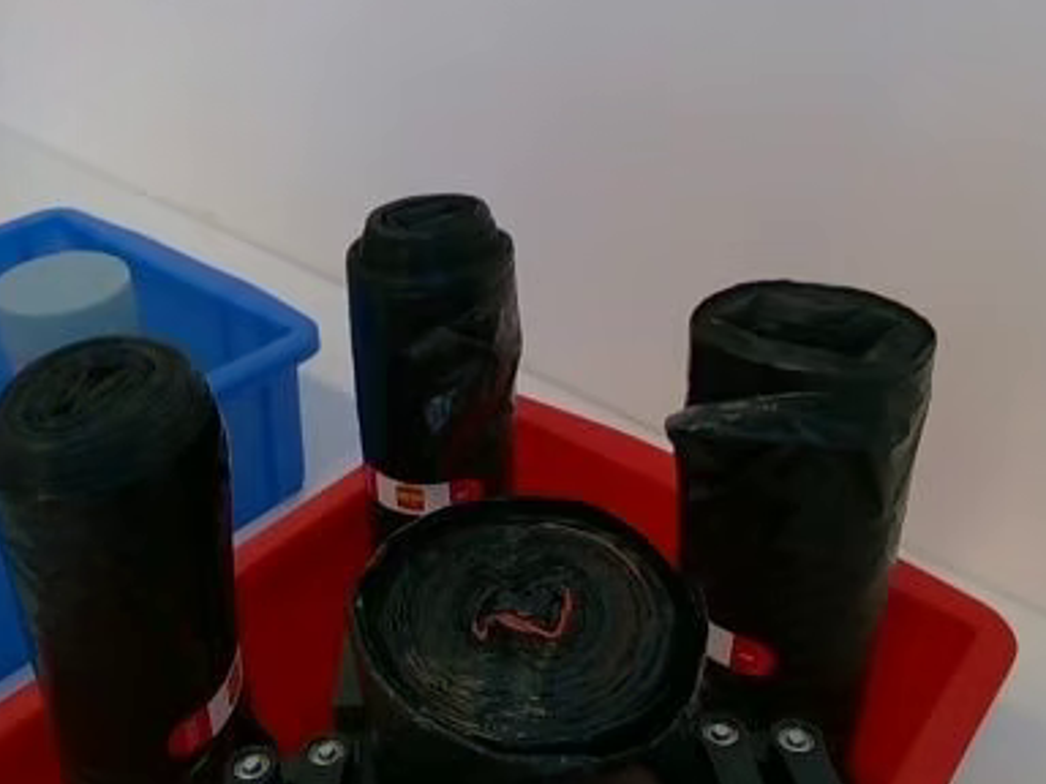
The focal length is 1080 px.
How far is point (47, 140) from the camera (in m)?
0.72
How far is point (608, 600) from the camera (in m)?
0.14
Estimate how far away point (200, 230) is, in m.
0.62
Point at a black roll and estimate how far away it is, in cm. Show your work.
Location: (431, 259)
Endpoints: (355, 373), (517, 360)
Size in pixels = sqrt((517 - 355)**2 + (373 - 360)**2) = 163 px
Actual size ~ 4.0 cm
Depth = focal length * actual size / size in pixels = 1080 * 4.0 / 163 = 26.5 cm
